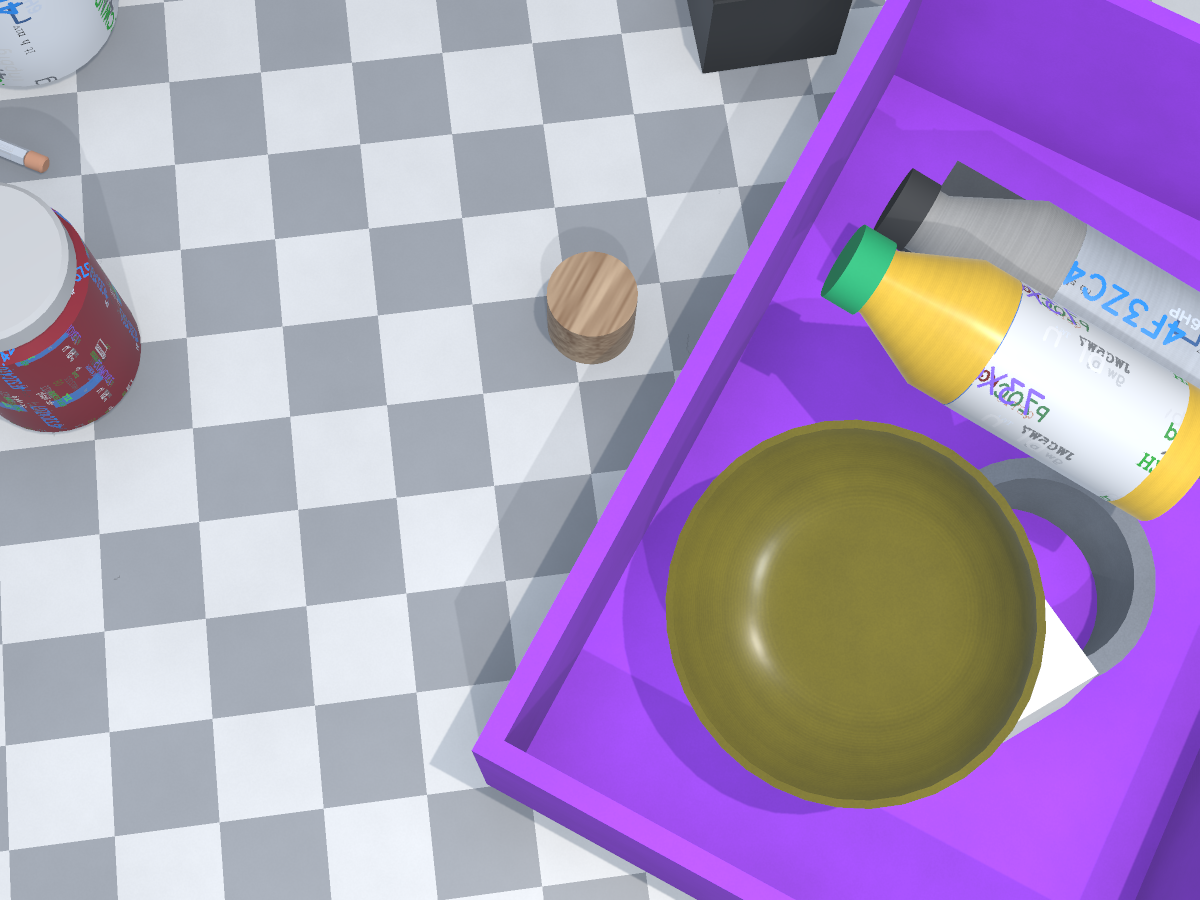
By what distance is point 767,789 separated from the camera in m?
0.685

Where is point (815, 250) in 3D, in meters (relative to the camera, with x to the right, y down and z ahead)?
(0.097, -0.089, 0.753)

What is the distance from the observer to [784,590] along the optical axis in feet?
2.068

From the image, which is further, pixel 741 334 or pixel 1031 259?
pixel 741 334

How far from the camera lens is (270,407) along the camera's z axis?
730mm

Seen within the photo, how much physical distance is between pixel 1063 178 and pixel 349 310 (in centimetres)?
32.9

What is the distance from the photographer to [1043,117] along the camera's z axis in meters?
0.750

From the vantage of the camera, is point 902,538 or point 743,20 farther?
point 743,20

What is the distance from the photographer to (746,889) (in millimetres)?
560

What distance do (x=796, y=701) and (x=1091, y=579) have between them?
16.6 centimetres

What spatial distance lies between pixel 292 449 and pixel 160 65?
197 millimetres

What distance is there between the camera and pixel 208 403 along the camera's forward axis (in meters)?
0.730

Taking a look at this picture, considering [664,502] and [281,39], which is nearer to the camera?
[664,502]

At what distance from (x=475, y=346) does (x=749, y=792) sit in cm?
22.5

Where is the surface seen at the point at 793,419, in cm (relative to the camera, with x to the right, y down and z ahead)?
(8.4, -1.3, 73.0)

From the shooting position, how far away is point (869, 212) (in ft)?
2.490

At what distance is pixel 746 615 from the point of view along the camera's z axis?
0.632 metres
